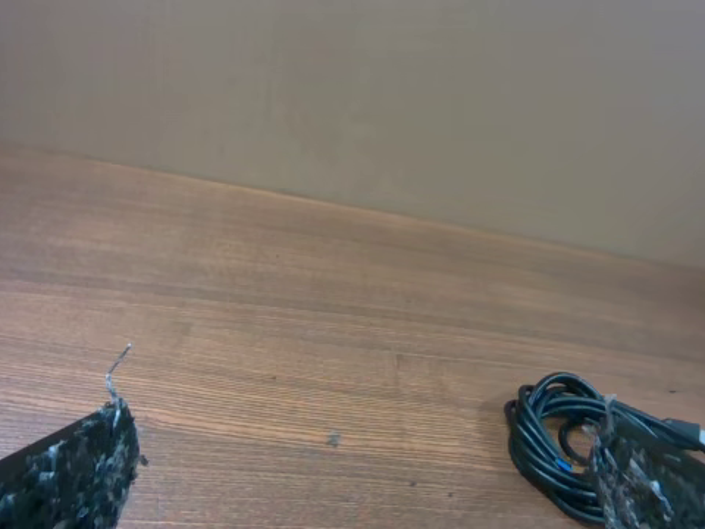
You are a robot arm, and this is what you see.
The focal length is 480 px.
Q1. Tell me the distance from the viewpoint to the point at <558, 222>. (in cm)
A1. 64.8

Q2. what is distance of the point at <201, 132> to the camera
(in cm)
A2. 58.6

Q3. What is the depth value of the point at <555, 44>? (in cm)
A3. 53.6

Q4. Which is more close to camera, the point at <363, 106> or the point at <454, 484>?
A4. point at <454, 484>

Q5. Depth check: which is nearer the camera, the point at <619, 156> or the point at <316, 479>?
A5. point at <316, 479>

